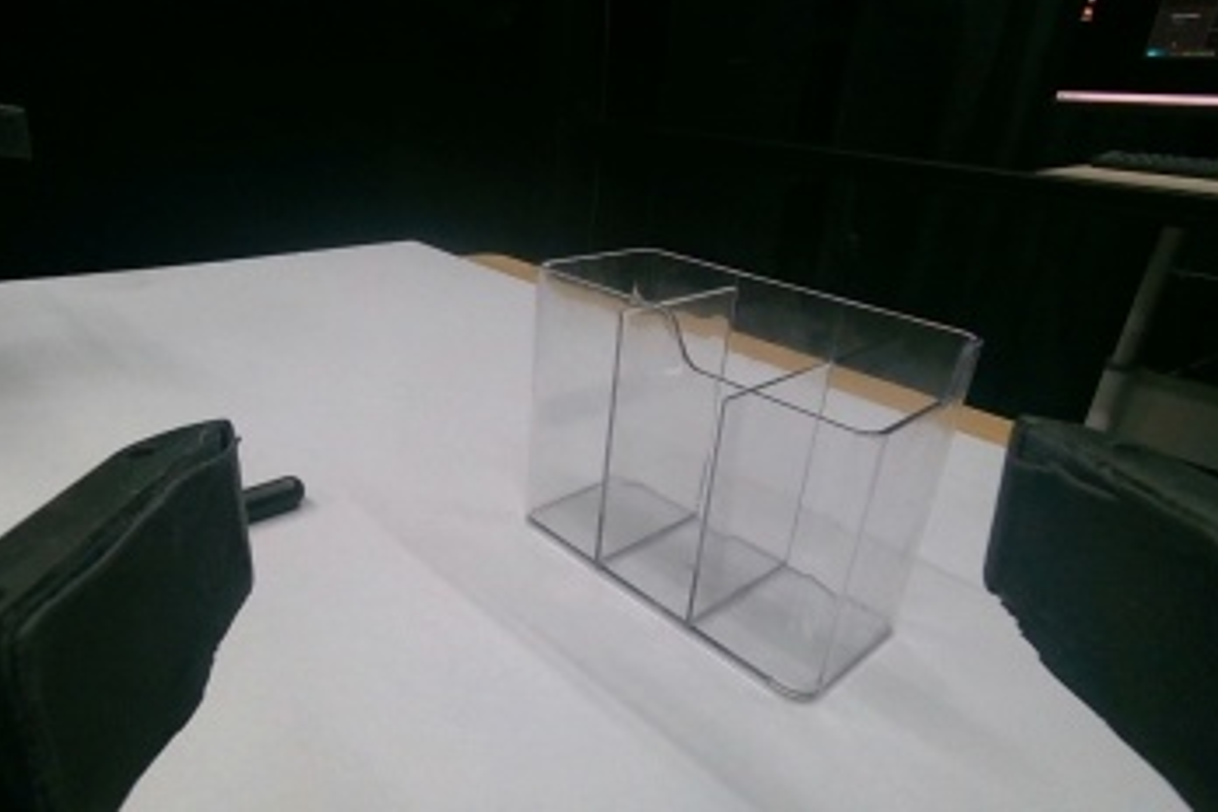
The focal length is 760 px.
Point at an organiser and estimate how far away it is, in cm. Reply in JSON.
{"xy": [743, 453], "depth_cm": 20.9}
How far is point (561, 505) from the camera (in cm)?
28.3
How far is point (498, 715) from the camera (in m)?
0.211
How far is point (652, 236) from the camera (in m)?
1.655
